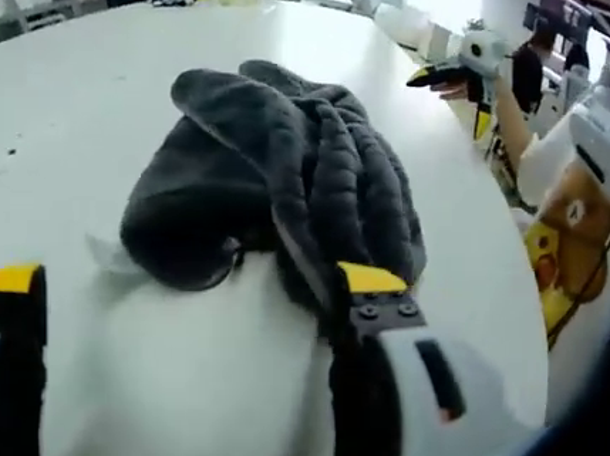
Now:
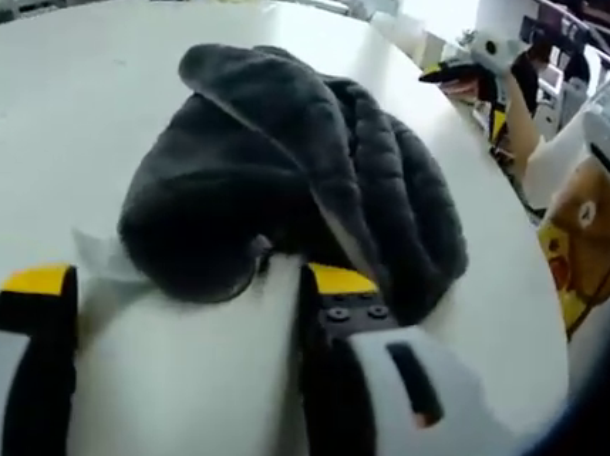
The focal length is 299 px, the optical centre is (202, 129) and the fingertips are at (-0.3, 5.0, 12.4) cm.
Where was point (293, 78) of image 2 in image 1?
[264, 104]
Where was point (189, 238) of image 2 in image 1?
[172, 239]
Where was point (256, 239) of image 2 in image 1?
[227, 241]
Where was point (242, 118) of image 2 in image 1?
[223, 139]
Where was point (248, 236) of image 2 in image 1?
[221, 238]
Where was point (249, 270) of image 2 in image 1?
[227, 264]
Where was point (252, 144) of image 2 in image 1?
[232, 160]
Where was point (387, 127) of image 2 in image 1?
[347, 144]
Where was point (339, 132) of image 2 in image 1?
[294, 155]
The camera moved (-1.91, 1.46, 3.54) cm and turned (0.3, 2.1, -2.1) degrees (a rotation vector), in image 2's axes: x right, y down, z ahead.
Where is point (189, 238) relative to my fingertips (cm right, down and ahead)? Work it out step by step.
Match in image 1: (172, 239)
Lens distortion: small
With the camera's turn undone = (172, 239) rotated by (-0.3, -2.1, 2.1) degrees = (157, 240)
Disparity in x = 157 - 189 = -32 px
Pixels from centre = 157 - 202 = -45 px
Depth = (focal length · move right - pixels from centre · move ahead) / disparity = (299 · (-1.91) - (-45) · 3.54) / (-32) = (-571.09 - (-159.3)) / (-32) = -411.79 / (-32) = 12.9 cm
Right of the camera ≈ -0.6 cm
Down from the camera ≈ 4.9 cm
Offset = (right, down, depth) - fingertips = (-0.6, 4.9, 12.9) - (-0.3, 5.0, 12.4) = (-0.3, -0.1, 0.5) cm
Is that point where the fingertips would close? yes
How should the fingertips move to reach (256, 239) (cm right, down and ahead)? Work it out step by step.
Match in image 1: (227, 241)
Lens distortion: small
With the camera's turn undone = (227, 241) rotated by (-0.3, -2.1, 2.1) degrees = (212, 243)
Disparity in x = 212 - 256 = -44 px
Pixels from centre = 212 - 202 = 10 px
Depth = (focal length · move right - pixels from centre · move ahead) / disparity = (299 · (-1.91) - 10 · 3.54) / (-44) = (-571.09 - 35.4) / (-44) = -606.49 / (-44) = 13.8 cm
Right of the camera ≈ 2.7 cm
Down from the camera ≈ 5.4 cm
Offset = (right, down, depth) - fingertips = (2.7, 5.4, 13.8) - (-0.3, 5.0, 12.4) = (3.0, 0.4, 1.4) cm
Is that point where the fingertips would close? maybe
